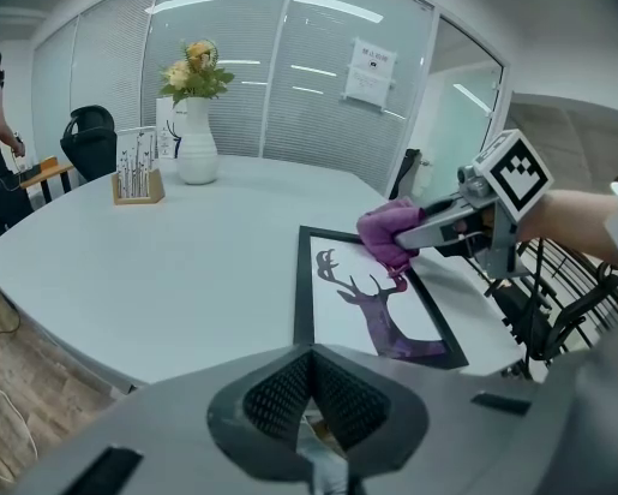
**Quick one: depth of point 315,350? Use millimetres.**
98mm

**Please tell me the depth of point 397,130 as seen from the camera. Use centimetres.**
125.5cm

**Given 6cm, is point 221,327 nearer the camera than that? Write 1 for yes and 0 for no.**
0

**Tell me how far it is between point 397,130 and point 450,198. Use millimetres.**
1484mm

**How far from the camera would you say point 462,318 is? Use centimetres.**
16.9cm

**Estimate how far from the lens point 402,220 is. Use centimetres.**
19.8cm

